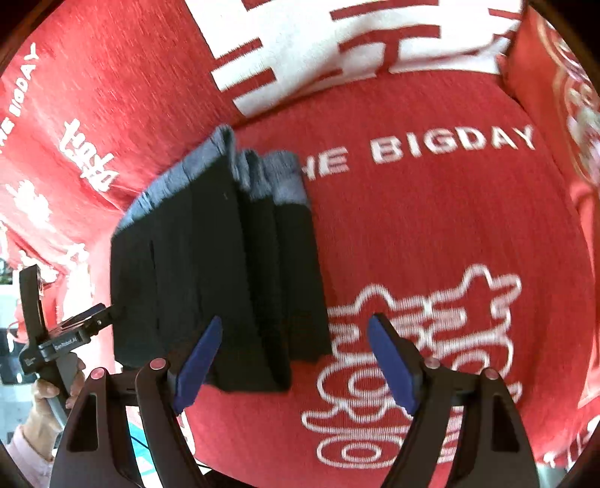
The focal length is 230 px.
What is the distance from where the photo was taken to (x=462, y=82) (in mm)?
136

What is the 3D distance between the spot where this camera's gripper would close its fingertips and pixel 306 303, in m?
0.008

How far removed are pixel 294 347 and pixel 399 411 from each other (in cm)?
8.6

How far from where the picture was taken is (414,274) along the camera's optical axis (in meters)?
0.13

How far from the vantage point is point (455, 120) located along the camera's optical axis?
0.14 metres

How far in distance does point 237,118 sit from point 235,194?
117mm

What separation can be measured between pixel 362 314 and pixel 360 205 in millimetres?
75

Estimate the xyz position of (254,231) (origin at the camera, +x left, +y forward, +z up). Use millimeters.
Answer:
(24, 135, 11)

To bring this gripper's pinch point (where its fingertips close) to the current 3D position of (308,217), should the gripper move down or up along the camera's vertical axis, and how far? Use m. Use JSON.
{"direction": "up", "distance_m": 0.057}

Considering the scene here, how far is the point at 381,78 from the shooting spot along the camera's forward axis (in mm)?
169

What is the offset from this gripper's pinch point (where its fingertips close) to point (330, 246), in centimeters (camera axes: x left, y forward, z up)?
(-2.2, 3.1, 3.9)

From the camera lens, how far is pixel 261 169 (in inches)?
5.90

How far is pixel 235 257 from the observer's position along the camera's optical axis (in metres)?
0.12

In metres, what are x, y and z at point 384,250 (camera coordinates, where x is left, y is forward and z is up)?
(-0.057, 0.145, -0.001)

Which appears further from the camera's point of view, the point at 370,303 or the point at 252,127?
the point at 252,127

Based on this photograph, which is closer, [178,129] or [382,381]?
[382,381]

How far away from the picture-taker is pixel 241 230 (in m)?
0.13

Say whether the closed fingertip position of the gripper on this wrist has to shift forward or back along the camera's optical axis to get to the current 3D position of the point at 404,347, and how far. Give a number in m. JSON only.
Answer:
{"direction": "back", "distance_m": 0.051}

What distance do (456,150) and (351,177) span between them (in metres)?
0.09

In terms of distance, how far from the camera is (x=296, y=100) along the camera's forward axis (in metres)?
0.21

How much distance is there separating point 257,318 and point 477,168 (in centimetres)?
18.3

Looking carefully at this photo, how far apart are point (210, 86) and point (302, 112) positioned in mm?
91

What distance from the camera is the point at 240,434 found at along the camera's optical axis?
160mm

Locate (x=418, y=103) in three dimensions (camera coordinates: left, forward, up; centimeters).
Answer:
(-10.6, 15.3, 12.7)
